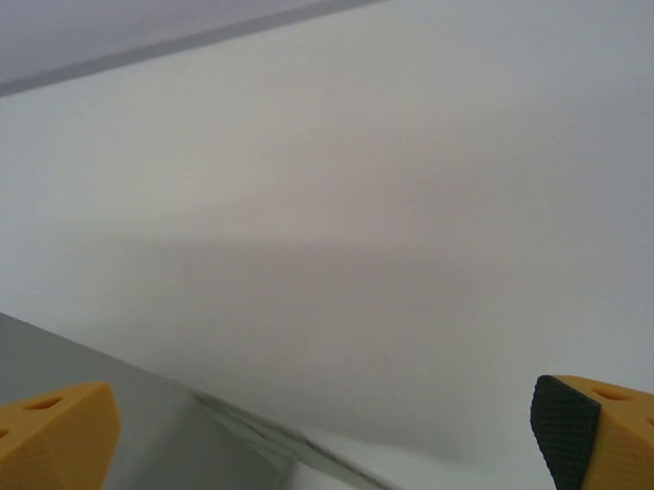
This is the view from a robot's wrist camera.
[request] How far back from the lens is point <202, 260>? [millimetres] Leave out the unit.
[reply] 308
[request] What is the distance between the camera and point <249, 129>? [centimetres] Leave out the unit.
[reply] 34.6
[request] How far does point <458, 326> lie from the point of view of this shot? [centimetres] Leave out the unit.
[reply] 24.1
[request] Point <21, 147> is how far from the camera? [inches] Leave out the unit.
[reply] 16.7
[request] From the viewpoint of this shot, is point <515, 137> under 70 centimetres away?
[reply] Yes.
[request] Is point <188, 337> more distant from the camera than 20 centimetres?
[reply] Yes.
